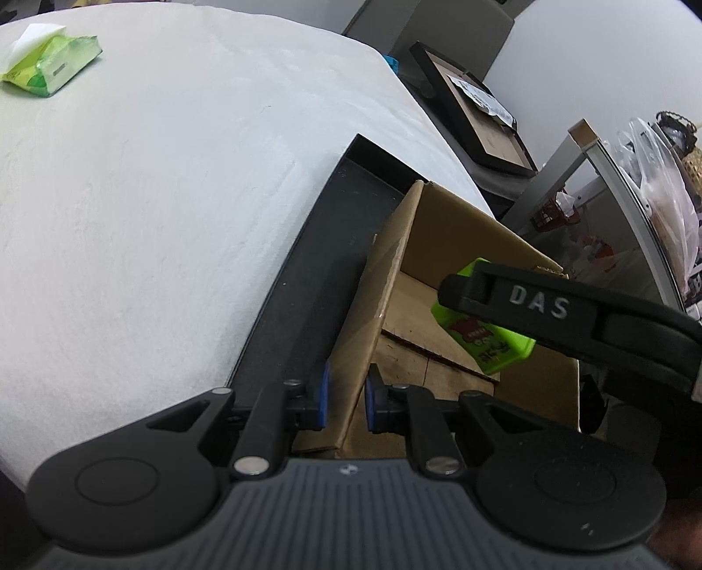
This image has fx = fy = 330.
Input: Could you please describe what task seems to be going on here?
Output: A green item seems to be being put into or taken out of a cardboard box.
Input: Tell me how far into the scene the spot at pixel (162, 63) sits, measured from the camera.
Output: Close to 25.8 centimetres.
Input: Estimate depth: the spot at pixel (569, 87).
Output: The camera is 62.4 centimetres from the spot at pixel (569, 87).
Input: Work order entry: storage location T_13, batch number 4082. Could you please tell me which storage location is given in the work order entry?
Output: T_13
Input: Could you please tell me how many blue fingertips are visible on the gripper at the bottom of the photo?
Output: Two
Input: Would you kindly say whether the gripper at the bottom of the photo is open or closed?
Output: Slightly open
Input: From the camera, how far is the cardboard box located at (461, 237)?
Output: Somewhere near 22.5 centimetres.
